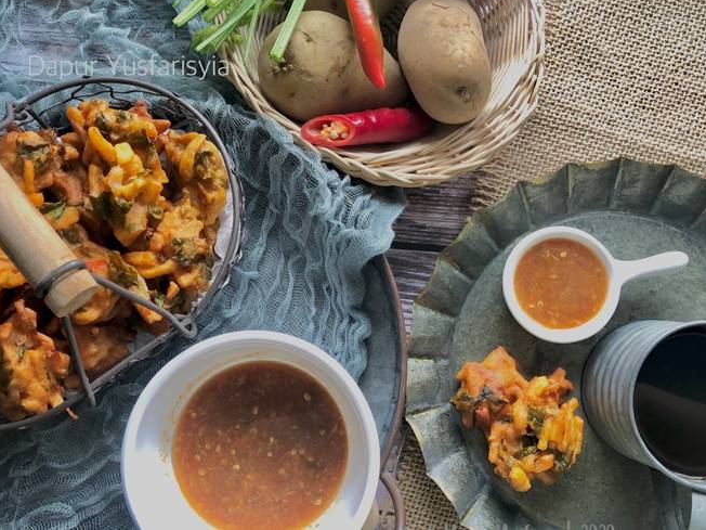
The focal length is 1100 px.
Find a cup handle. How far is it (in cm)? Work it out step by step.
Position in the image: (651, 266)
Edges: (616, 272), (688, 258)
Size in the image = sqrt((688 - 616)**2 + (272 - 258)**2) = 73 px
Physical size ~ 3.9 cm
Distance from the camera = focal length * physical size / size in the image = 1100 * 3.9 / 73 = 58.8 cm
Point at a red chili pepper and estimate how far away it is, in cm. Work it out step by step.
Position in the image: (368, 127)
Edges: (302, 133), (433, 121)
Size in the image = sqrt((433 - 302)**2 + (133 - 121)**2) = 132 px
Physical size ~ 7.4 cm
Distance from the camera = focal length * physical size / size in the image = 1100 * 7.4 / 132 = 61.7 cm
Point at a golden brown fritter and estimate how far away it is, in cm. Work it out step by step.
Position in the image: (521, 418)
Edges: (470, 362), (565, 469)
Size in the image = sqrt((565 - 470)**2 + (469 - 362)**2) = 143 px
Physical size ~ 7.5 cm
Distance from the camera = focal length * physical size / size in the image = 1100 * 7.5 / 143 = 57.7 cm
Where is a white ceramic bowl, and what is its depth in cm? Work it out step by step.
Position in the image: (180, 387)
Edges: (123, 441), (370, 417)
Size in the image = sqrt((370 - 123)**2 + (441 - 417)**2) = 248 px
Physical size ~ 12.2 cm
Distance from the camera = focal length * physical size / size in the image = 1100 * 12.2 / 248 = 54.1 cm
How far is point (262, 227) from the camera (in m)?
0.609
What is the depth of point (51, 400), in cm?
51.7
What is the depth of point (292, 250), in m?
0.611
